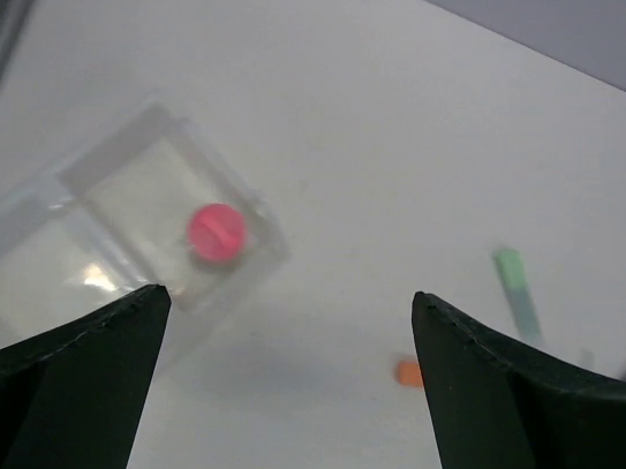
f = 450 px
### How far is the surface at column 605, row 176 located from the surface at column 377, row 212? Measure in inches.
12.5 in

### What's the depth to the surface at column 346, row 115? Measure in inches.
19.4 in

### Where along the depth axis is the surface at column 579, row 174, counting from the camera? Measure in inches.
22.3 in

